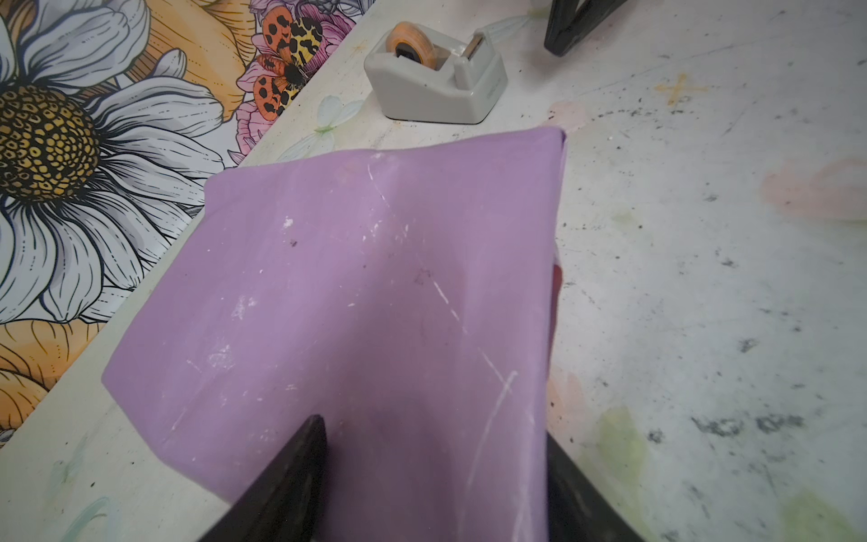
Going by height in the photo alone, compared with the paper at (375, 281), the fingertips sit lower.
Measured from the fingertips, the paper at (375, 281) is 2 inches away.
